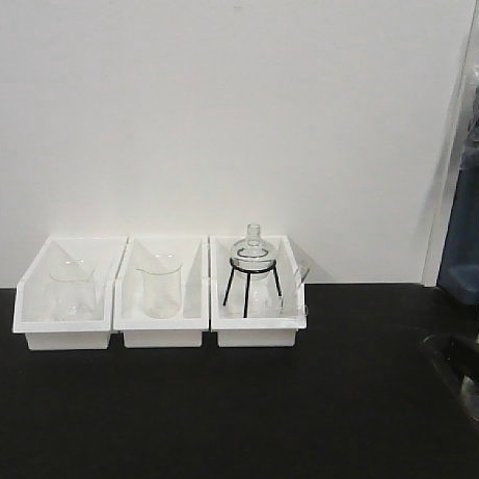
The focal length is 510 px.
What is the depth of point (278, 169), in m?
0.960
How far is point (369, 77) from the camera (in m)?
0.904
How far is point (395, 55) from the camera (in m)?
0.889
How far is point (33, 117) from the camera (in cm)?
92.0
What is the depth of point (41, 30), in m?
0.860
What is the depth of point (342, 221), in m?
1.001
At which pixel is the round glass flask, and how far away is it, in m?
(251, 262), 0.894 m
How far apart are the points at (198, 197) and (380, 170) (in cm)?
34.9
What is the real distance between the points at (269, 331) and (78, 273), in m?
0.412
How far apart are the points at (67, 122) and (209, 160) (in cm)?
26.6
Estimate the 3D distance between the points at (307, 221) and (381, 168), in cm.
17.1
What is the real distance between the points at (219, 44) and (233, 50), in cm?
2.5
